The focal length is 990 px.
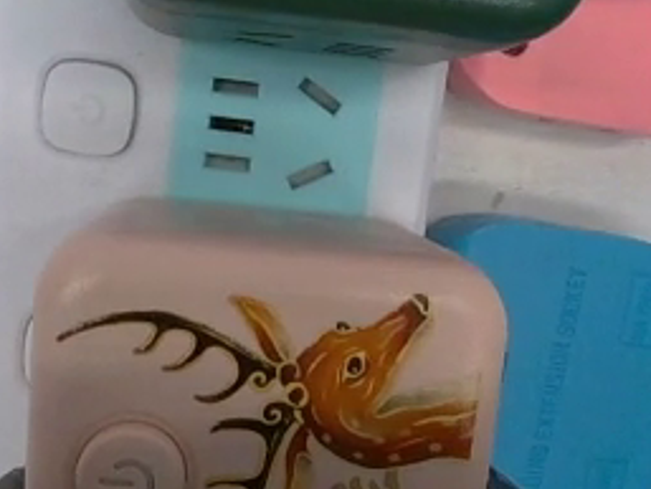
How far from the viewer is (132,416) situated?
11.0 centimetres

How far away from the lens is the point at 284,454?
0.114 m

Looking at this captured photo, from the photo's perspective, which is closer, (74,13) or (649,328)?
(74,13)

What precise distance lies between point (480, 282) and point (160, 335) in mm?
38

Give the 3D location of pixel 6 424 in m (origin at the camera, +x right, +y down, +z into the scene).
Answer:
(-0.058, 0.033, 0.177)

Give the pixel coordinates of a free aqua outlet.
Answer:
(272, 130)

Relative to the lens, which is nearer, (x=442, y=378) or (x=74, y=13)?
(x=442, y=378)

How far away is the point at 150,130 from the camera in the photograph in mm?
160

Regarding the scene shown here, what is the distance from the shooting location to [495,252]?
0.581 ft

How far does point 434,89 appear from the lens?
16.8 cm

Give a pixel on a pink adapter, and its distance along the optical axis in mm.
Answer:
(626, 46), 181 mm

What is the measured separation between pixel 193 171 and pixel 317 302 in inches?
2.24

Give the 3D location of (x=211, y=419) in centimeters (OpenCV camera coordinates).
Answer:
(-1.3, 2.0, 11.2)

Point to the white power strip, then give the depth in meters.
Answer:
(94,110), 0.158 meters

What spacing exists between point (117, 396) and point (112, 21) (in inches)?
2.84

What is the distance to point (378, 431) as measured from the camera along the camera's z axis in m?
0.115

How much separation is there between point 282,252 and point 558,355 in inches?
3.29

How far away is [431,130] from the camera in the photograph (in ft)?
0.552

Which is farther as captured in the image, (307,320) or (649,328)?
(649,328)

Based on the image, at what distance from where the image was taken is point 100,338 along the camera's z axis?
0.109 metres

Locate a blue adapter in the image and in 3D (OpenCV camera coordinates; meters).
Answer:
(576, 350), at (0.046, 0.020, 0.180)
